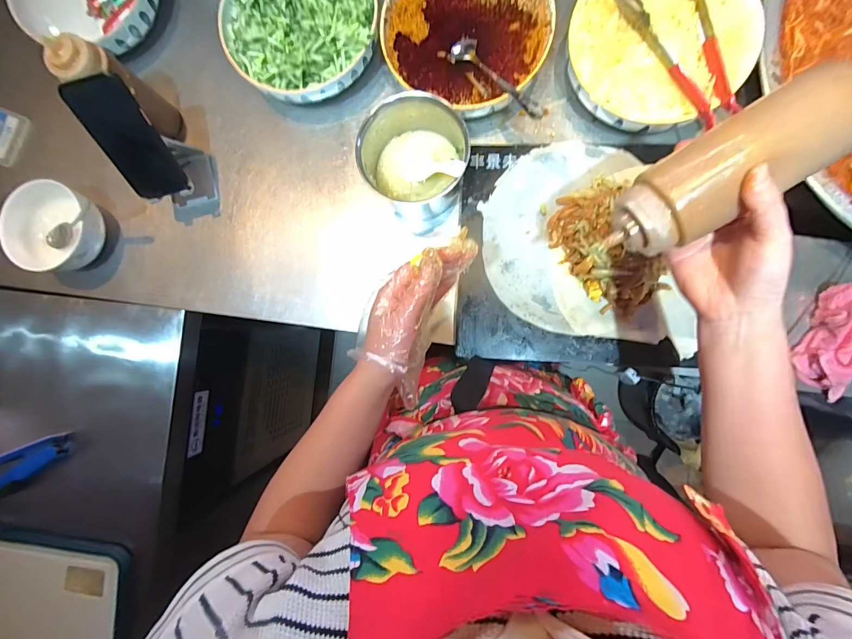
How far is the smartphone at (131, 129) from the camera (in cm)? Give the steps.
Edges: (83, 78), (171, 195)
True size across the line of sight ≈ 18.7 cm
Size in the image = √((171 - 83)² + (195 - 78)²) = 146 px
Focal length ≈ 400 px
Distance from the camera = focal length × true size / size in the image = 400 × 18.7 / 146 = 51.2 cm
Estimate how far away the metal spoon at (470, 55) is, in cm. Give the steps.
Edges: (450, 47), (545, 111)
True size across the line of sight ≈ 15.0 cm
Size in the image = √((545 - 450)² + (111 - 47)²) = 115 px
Distance from the camera = focal length × true size / size in the image = 400 × 15.0 / 115 = 52.2 cm
